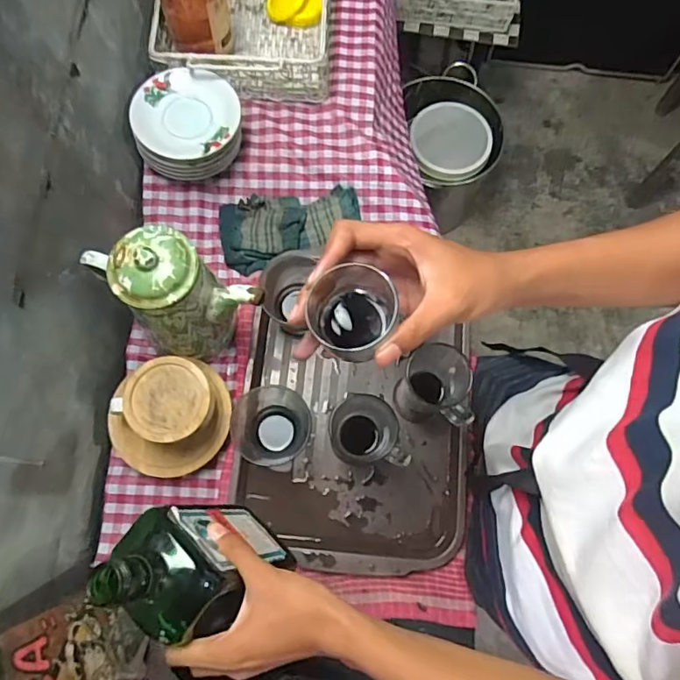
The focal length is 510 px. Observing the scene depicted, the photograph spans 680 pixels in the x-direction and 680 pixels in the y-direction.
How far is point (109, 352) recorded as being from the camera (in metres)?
0.693

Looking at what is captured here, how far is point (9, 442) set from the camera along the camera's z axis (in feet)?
1.633

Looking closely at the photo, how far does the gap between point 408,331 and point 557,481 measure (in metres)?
0.158

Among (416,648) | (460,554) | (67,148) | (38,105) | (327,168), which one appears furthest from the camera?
(327,168)

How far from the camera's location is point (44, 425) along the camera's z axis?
561mm

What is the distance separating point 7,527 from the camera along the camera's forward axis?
19.43 inches

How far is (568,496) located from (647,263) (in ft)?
0.572

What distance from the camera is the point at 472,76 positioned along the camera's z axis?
140.5 centimetres

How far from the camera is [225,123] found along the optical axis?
728mm

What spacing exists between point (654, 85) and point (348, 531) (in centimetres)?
200.5

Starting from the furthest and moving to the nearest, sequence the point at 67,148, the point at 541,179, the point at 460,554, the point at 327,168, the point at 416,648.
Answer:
the point at 541,179 > the point at 327,168 > the point at 460,554 > the point at 67,148 > the point at 416,648

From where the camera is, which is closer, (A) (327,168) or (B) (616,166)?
(A) (327,168)

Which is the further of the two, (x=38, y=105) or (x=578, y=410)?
(x=38, y=105)

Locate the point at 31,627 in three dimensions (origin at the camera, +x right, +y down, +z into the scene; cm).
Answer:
(-30.1, 28.1, 50.2)

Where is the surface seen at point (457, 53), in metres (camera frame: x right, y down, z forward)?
(0.400, -0.971, 1.745)

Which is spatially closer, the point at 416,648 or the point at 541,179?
the point at 416,648

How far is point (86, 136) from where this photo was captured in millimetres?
623

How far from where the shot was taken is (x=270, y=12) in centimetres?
84.6

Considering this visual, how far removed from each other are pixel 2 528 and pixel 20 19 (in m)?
0.481

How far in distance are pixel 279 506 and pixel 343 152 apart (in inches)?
20.65

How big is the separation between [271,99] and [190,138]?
16.2 cm

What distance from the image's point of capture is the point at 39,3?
515mm

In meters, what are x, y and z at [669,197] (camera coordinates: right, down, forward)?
(1.113, -0.481, 1.734)
